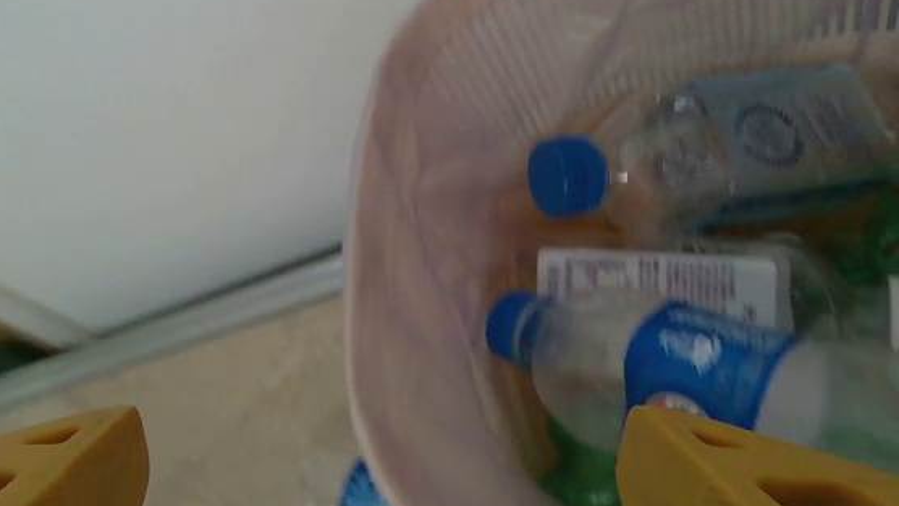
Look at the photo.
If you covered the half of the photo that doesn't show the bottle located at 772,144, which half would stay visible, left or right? right
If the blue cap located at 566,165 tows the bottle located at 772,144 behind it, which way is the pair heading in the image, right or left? left
